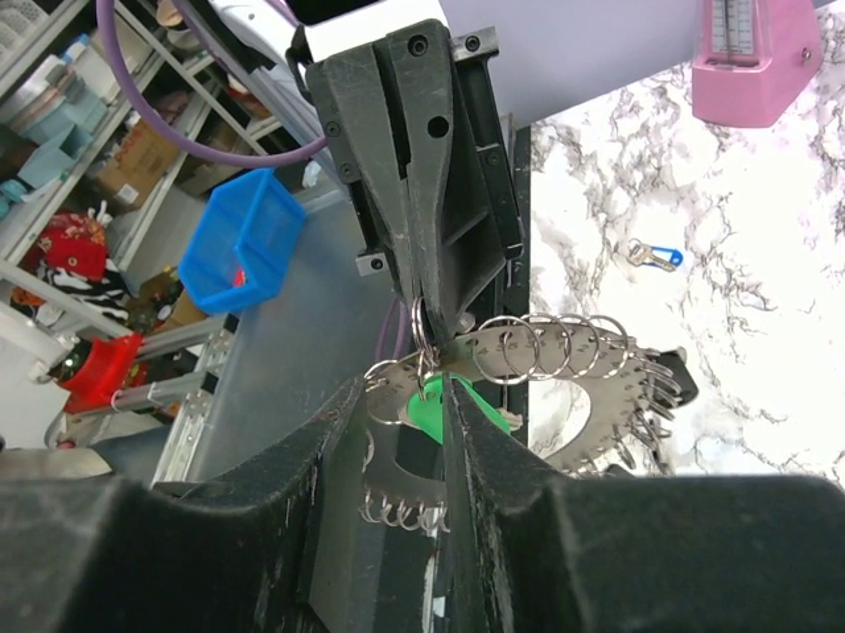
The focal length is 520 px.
Query: Is the green key at pixel (424, 412) left or right of the gripper, and by how much (millimeters)? Answer in a sentence.
Result: The side offset from the fingertips to the green key at pixel (424, 412) works out to 6 millimetres to the right.
Query: how far do I still have to push forward to be even with the green key at pixel (424, 412)
Answer in millimeters. Answer in a sentence.
Result: Counting only the direction the gripper points, the green key at pixel (424, 412) is ahead of the jaw tips by 6 millimetres.
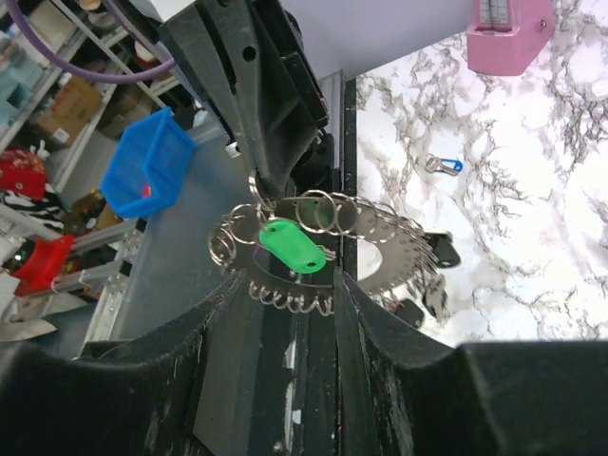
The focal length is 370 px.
Query: Is the green key at pixel (283, 239) left or right of the gripper, and by how much (millimeters)? Answer in a sentence.
Result: The side offset from the fingertips to the green key at pixel (283, 239) works out to 5 millimetres to the left.
Query: how far do I still have to push forward to be even with the green key at pixel (283, 239)
Answer in millimeters. Answer in a sentence.
Result: Counting only the direction the gripper points, the green key at pixel (283, 239) is ahead of the jaw tips by 38 millimetres.
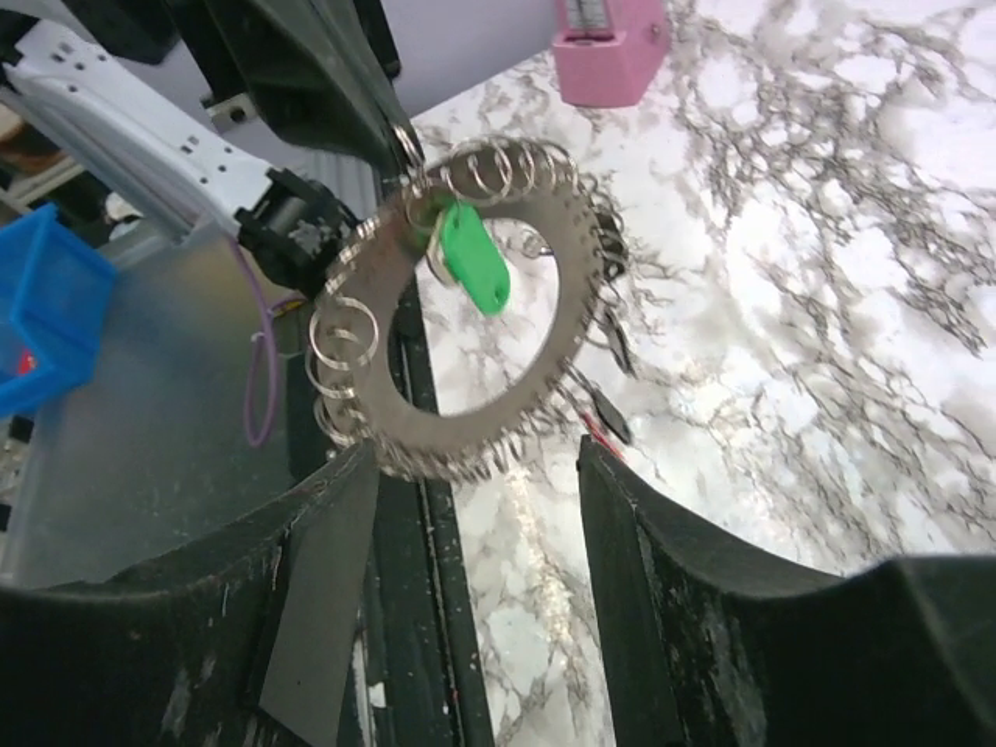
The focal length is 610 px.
Query: Is the green key at pixel (475, 263) left or right of the gripper, and by how much (millimeters)? Answer in a sentence.
Result: The side offset from the fingertips to the green key at pixel (475, 263) works out to 2 millimetres to the left.
Query: how far do I still have to push forward to be even with the green key at pixel (475, 263)
Answer in millimeters. Answer in a sentence.
Result: Counting only the direction the gripper points, the green key at pixel (475, 263) is ahead of the jaw tips by 80 millimetres.
